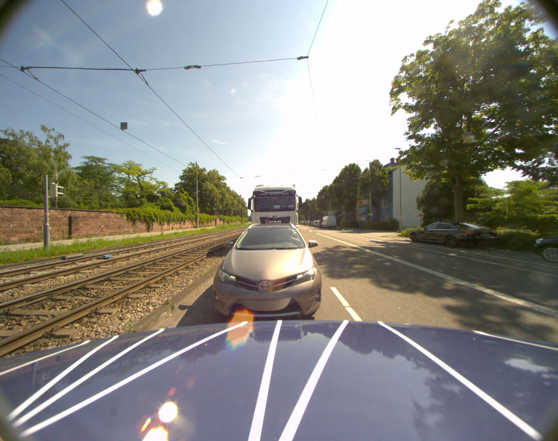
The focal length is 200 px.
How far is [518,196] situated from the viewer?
1388 centimetres

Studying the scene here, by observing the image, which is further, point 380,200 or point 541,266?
point 380,200

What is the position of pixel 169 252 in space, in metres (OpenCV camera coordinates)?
(-6.04, 1.62, 10.71)

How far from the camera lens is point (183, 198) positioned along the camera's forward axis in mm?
31040

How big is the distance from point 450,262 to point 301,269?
7.59 m

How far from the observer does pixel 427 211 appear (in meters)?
21.5

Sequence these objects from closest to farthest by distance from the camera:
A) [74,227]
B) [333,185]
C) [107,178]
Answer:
[74,227], [333,185], [107,178]

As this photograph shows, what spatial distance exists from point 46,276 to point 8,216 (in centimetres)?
847

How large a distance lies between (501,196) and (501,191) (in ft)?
1.44

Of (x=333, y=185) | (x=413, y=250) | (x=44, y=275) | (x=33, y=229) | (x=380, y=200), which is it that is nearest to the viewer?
(x=44, y=275)

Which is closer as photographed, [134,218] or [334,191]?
[134,218]

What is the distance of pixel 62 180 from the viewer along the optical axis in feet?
83.4

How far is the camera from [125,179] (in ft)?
127

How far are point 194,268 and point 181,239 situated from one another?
11155 mm

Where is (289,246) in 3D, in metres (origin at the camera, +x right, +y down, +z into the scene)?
(0.23, 0.57, 4.68)

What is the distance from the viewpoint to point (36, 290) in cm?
497

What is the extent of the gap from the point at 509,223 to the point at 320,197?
48.9 metres

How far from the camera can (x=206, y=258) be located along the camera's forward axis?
8.48 m

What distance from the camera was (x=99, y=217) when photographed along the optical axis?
1571 centimetres

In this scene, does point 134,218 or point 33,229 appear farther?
point 134,218

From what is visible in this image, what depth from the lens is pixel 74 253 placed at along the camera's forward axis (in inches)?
332

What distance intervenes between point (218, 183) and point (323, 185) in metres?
33.1

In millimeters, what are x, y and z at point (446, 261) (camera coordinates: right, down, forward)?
(6332, 1494, 7461)
